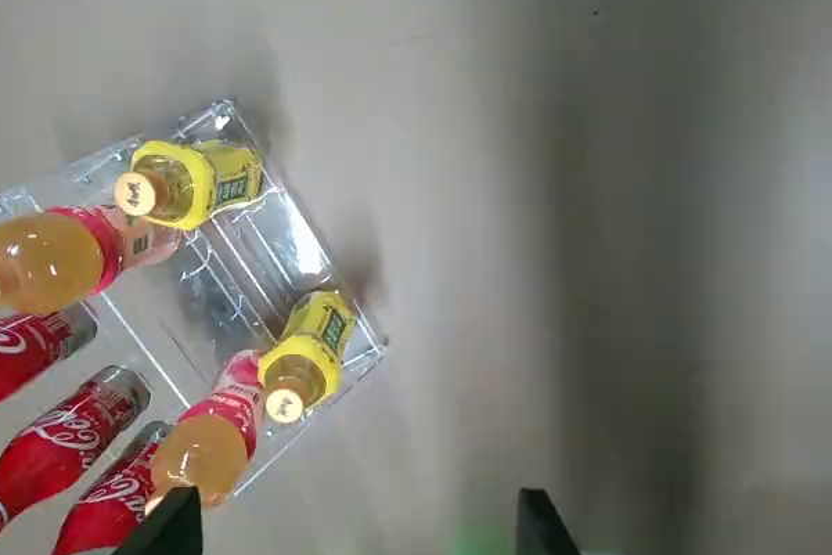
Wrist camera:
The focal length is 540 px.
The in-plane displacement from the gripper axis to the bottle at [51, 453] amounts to 23 cm left and 6 cm down.
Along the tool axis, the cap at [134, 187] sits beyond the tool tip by 21 cm.
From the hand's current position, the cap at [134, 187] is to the left.
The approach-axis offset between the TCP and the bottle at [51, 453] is 20 cm.
